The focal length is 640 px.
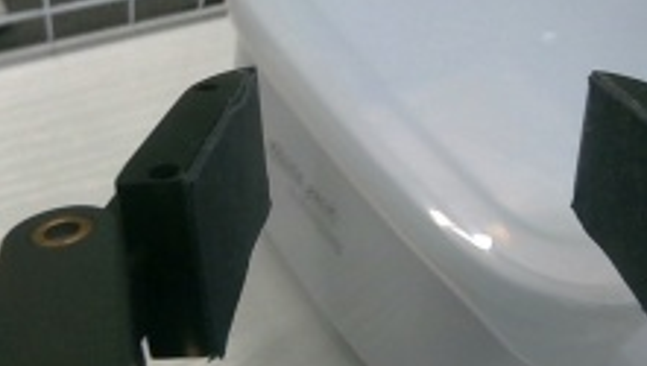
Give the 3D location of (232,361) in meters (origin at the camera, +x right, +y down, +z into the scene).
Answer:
(-0.046, 0.092, 0.342)

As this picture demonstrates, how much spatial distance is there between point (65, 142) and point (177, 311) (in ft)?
1.192

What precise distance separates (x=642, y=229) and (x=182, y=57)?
436 millimetres

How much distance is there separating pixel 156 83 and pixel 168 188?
40.5 centimetres

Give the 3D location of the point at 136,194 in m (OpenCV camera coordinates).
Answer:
(-0.023, 0.001, 0.080)

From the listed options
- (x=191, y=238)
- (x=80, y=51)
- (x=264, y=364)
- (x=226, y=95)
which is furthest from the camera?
(x=80, y=51)

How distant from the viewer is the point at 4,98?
0.431m

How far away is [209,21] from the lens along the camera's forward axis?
0.521 meters

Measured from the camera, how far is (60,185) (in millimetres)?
396

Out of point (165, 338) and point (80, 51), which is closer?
point (165, 338)

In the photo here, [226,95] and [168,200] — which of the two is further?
[226,95]

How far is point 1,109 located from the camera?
16.71 inches

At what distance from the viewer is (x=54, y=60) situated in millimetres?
461

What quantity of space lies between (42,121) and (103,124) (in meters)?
0.037

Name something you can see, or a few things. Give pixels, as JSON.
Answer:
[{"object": "container", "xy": [507, 121]}]

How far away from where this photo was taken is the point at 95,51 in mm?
475

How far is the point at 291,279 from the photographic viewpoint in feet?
1.237

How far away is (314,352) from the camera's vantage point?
0.353 meters
